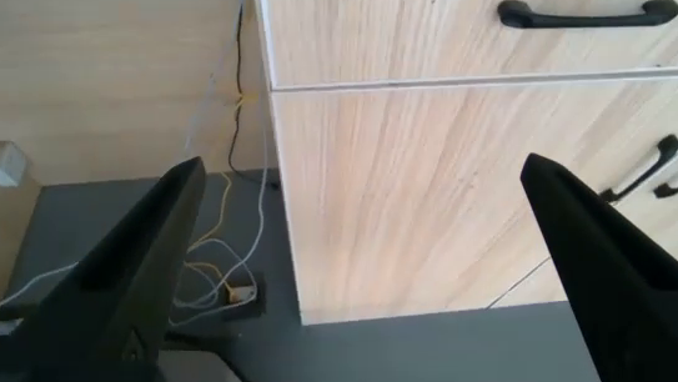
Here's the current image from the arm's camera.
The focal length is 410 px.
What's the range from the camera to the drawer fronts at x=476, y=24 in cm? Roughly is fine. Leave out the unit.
31
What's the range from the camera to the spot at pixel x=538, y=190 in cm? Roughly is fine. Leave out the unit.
12
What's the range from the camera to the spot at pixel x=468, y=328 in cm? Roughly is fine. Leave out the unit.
102
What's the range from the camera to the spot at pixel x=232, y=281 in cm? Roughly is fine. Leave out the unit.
108
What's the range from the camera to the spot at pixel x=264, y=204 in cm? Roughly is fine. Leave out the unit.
117
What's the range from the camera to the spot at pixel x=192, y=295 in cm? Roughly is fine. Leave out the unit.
106
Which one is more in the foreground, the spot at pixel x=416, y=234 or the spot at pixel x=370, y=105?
spot at pixel x=370, y=105
